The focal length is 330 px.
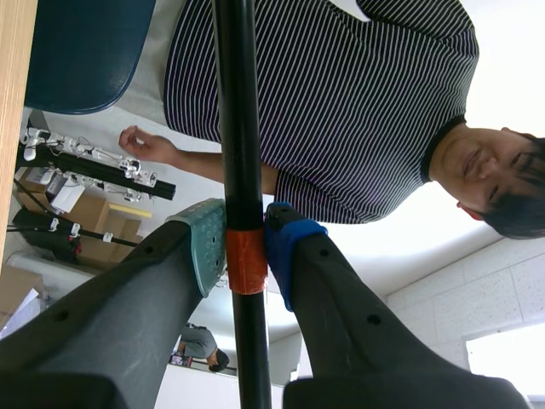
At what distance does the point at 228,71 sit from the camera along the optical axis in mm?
102

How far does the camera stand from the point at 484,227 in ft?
5.665

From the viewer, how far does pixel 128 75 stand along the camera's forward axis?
0.437 metres

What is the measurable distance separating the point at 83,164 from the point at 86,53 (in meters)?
1.377

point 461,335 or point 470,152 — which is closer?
point 470,152

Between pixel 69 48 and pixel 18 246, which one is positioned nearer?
pixel 69 48

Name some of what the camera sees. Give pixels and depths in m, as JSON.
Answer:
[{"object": "rod", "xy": [240, 128], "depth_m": 0.106}]

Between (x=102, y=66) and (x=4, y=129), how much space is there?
136 mm

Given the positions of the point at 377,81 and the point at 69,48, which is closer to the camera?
the point at 69,48

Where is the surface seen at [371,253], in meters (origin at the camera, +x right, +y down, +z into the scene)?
(0.595, 0.322, 2.118)

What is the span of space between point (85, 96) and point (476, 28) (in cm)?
110.0

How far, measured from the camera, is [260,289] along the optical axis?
119 mm

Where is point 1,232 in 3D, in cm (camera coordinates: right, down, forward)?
(-32.7, 3.5, 38.8)

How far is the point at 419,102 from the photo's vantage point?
0.589 metres

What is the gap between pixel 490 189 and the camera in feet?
1.846

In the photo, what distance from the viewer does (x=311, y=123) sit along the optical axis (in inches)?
23.53

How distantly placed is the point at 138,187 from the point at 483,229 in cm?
177.1

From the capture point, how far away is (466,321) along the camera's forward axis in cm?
181.9
